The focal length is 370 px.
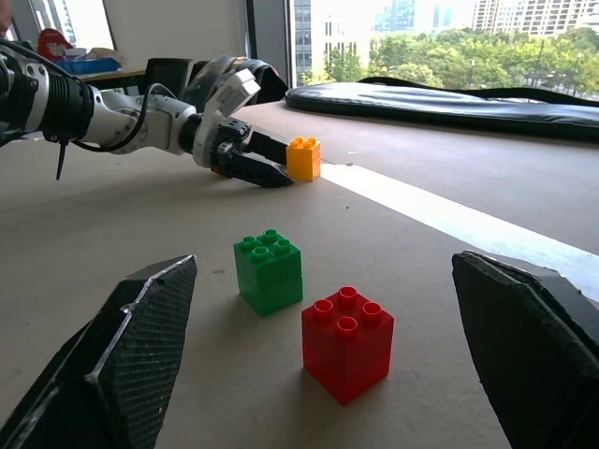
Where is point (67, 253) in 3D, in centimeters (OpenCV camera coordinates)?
(-18.4, 2.5, 30.0)

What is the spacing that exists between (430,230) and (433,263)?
0.05m

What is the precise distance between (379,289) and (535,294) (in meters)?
0.17

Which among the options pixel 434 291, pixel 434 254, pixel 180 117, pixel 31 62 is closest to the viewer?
pixel 434 291

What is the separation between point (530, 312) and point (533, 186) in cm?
36.8

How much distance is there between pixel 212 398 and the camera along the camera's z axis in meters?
0.17

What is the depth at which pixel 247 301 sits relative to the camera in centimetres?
23.6

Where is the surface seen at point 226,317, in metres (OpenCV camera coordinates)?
(-0.041, 0.057, 0.226)

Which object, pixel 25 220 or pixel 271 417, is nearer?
pixel 271 417

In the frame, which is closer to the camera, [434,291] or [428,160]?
[434,291]

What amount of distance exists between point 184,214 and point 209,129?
0.10m

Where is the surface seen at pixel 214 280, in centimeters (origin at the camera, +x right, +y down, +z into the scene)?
(-5.5, 4.0, 26.0)

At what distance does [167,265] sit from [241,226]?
23.6cm

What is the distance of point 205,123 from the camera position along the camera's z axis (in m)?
0.39

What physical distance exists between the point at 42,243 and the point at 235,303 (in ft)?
0.65

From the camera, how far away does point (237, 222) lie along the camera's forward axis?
33.4cm

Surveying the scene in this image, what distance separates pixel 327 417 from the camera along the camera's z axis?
0.16 m

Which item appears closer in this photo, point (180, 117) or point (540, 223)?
point (540, 223)

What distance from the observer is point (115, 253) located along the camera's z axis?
29.7cm

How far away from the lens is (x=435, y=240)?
0.29 meters

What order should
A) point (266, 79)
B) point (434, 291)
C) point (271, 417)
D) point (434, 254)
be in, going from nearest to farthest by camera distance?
point (271, 417), point (434, 291), point (434, 254), point (266, 79)

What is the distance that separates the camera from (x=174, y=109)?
407mm

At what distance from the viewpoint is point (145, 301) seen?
0.234 ft
